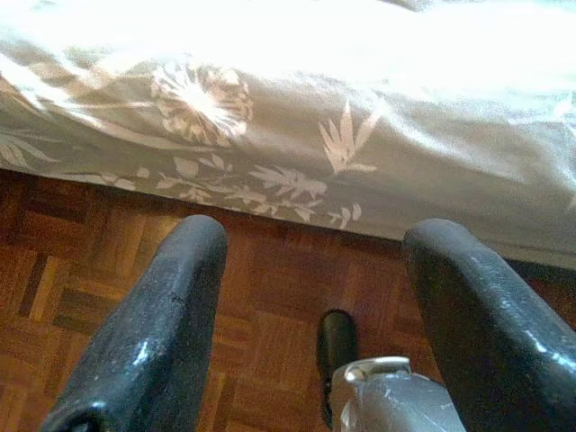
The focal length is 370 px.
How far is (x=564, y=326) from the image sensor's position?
0.193 feet

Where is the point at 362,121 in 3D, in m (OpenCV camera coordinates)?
(0.058, -0.075, 0.285)

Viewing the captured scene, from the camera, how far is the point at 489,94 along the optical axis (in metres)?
0.269

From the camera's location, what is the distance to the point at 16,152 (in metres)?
0.456

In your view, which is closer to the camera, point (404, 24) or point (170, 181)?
point (404, 24)

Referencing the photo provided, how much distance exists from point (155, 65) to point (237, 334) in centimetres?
51.1

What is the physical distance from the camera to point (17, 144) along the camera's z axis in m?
0.427

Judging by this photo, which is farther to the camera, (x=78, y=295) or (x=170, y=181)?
(x=78, y=295)

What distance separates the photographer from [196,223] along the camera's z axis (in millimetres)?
95

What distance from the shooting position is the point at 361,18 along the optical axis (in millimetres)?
285

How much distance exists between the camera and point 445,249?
0.081 metres

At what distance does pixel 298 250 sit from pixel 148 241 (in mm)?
296

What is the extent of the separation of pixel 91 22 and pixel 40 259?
1.923 ft

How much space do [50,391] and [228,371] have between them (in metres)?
0.346

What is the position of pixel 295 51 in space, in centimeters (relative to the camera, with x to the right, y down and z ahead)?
(0.6, -13.1, 28.6)

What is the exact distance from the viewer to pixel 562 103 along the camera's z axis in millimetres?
265

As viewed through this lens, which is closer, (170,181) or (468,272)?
(468,272)

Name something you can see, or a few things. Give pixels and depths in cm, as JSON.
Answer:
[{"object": "wooden parquet floor", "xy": [269, 297], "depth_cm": 68.1}]
